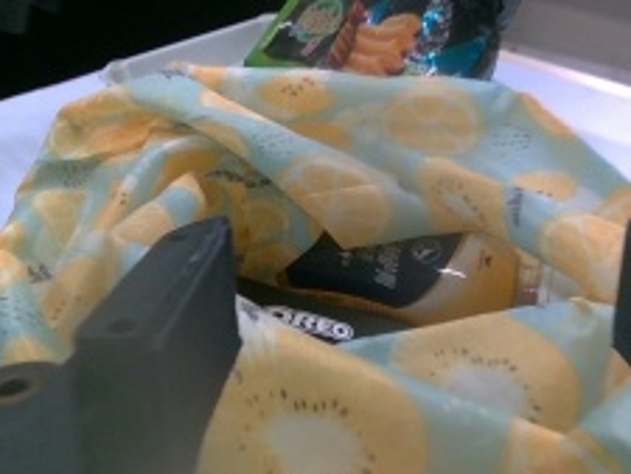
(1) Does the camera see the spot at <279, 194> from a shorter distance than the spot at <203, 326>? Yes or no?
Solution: No.
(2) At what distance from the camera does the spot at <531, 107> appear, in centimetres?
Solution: About 23.5 cm.
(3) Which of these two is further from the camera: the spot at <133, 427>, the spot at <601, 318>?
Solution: The spot at <601, 318>.
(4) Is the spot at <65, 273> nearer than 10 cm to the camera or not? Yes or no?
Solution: No.
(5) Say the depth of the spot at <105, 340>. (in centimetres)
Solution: About 6.8 cm.
